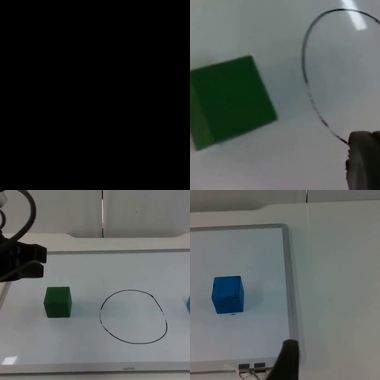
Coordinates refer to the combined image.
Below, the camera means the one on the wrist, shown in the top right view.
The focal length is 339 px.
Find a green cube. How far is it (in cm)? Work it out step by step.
Location: (224, 101)
Endpoints: (211, 65), (237, 135)
Size in the image = √((237 - 211)² + (135 - 65)²) = 75 px
Physical size ≈ 4.9 cm
Depth = focal length · physical size / size in the image = 339 · 4.9 / 75 = 22.1 cm
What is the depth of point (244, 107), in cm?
22.1
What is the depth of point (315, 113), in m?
0.302
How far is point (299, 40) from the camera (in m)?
0.328
